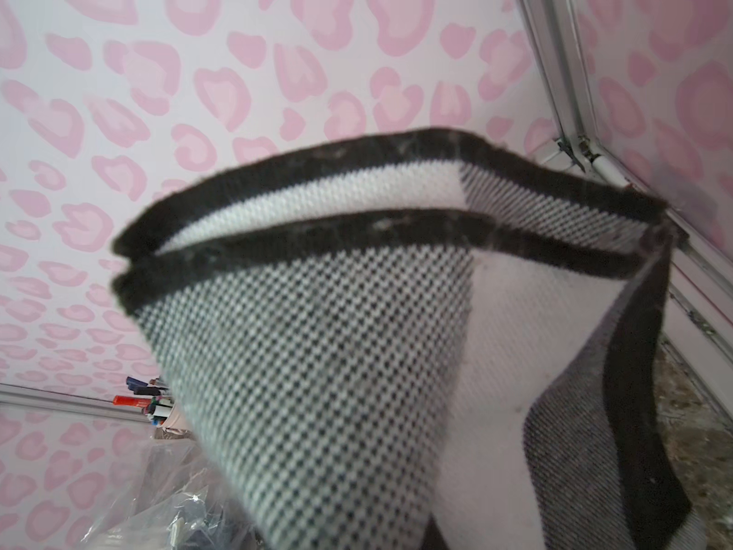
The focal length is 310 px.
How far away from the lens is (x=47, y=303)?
0.542m

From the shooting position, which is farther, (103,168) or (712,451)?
(103,168)

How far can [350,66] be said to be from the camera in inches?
13.56

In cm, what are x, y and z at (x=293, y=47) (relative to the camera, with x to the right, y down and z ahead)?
(-7.8, -22.5, 32.5)

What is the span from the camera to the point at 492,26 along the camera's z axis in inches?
13.26

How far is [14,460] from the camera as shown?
67.8cm

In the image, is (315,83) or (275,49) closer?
(275,49)

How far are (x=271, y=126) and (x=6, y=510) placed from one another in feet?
3.171

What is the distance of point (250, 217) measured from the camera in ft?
0.169

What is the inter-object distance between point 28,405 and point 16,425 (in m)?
0.041

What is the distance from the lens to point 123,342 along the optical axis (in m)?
0.654

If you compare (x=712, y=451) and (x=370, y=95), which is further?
(x=370, y=95)

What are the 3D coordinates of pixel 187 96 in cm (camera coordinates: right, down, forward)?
(-20.5, -18.9, 34.4)

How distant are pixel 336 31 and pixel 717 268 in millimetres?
437

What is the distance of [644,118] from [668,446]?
0.277m

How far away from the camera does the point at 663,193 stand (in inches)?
13.83

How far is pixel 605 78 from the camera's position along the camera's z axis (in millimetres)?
331

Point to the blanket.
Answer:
(325,356)
